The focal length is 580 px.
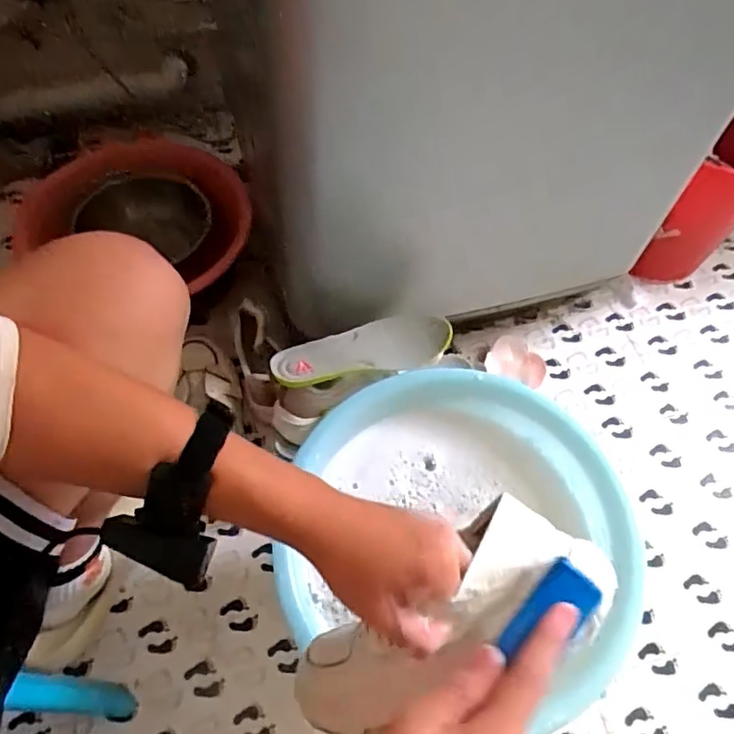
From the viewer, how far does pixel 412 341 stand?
2.410 ft

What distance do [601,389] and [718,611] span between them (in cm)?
34.3

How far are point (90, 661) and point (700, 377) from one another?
99.5cm

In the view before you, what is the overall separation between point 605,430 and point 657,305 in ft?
0.936

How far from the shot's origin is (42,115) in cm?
90.7

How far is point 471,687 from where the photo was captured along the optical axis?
0.328 meters

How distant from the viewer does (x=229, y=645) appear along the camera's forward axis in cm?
74.3

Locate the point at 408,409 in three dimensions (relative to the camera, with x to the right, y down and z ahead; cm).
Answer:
(4.6, 4.7, 65.1)

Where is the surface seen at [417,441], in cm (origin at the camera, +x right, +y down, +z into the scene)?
(5.5, 8.2, 64.6)

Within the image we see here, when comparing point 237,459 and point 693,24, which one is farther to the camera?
point 693,24

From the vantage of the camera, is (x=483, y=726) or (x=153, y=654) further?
(x=153, y=654)

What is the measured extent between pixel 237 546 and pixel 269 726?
214 mm

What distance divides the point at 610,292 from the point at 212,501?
35.12 inches

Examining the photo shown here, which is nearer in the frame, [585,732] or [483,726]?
[483,726]

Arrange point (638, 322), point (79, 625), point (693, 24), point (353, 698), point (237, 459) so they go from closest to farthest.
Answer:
point (237, 459) < point (353, 698) < point (693, 24) < point (79, 625) < point (638, 322)

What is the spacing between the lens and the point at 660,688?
745 millimetres

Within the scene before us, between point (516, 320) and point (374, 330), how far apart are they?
36.7 cm

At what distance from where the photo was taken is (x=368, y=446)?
2.121 feet

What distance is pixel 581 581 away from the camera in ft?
1.176

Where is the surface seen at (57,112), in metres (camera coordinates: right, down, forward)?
(-0.484, -0.398, 0.895)

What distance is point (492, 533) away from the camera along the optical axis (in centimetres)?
40.0

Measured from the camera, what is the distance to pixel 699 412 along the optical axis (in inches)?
37.31

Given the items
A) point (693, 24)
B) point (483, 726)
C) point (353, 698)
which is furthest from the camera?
point (693, 24)
